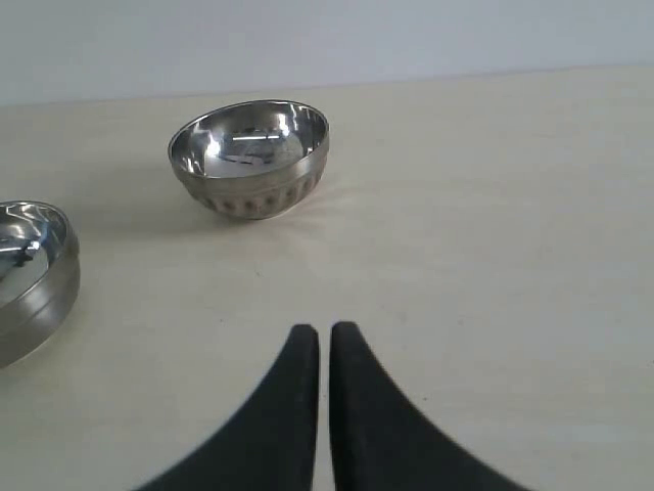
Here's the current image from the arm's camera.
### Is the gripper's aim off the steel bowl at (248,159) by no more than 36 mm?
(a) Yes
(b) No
b

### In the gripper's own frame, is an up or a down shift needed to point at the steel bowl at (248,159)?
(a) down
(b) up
a

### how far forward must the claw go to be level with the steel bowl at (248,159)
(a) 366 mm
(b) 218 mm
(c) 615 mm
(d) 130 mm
a

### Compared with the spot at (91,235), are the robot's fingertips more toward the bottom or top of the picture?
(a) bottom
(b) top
a

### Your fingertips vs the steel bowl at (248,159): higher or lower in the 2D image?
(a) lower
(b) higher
a

